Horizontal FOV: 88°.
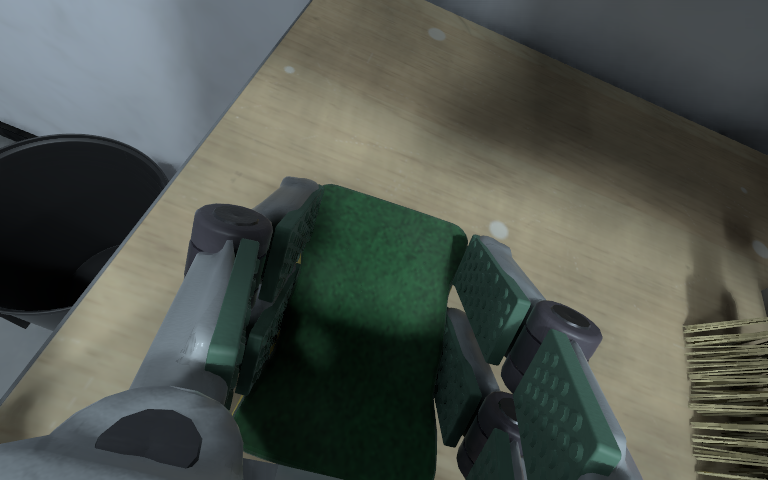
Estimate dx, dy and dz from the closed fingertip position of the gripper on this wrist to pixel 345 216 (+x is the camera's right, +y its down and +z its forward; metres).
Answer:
(-0.012, -0.027, 0.021)

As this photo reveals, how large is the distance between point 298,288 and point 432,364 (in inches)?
1.98

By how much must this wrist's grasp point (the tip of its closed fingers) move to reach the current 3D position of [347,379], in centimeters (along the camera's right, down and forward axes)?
(-0.9, 2.5, -0.5)

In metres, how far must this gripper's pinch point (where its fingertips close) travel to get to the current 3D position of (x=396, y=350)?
0.019

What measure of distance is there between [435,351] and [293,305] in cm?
4.9

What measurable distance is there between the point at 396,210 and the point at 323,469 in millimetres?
91

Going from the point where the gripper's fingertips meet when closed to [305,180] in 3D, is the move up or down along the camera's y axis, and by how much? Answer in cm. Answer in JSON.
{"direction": "up", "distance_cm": 3.7}

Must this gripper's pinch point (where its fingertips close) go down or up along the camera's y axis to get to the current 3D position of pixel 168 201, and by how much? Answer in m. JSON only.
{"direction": "up", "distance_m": 0.036}

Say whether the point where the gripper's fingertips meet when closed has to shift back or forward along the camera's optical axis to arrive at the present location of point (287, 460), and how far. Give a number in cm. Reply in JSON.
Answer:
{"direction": "back", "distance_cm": 1.8}

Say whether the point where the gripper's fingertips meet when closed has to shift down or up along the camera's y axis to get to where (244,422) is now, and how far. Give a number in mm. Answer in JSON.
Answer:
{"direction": "down", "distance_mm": 33}

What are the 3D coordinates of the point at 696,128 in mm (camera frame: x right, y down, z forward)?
(262, -94, 333)

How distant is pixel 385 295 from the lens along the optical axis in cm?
13.9

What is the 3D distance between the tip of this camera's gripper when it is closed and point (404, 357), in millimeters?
22

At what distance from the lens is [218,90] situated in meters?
0.506

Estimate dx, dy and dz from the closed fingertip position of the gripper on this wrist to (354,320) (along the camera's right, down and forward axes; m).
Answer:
(-0.008, 0.009, 0.004)

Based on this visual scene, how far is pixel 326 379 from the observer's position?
122 mm

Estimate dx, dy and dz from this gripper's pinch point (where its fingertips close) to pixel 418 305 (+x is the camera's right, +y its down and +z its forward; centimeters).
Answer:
(1.4, 0.5, 1.1)

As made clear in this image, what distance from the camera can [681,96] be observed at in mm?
344

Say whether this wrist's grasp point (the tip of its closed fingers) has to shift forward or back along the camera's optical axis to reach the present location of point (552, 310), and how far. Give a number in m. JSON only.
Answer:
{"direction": "back", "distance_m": 0.035}

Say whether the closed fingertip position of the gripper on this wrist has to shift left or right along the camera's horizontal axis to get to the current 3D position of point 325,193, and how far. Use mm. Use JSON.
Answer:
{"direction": "left", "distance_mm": 20}
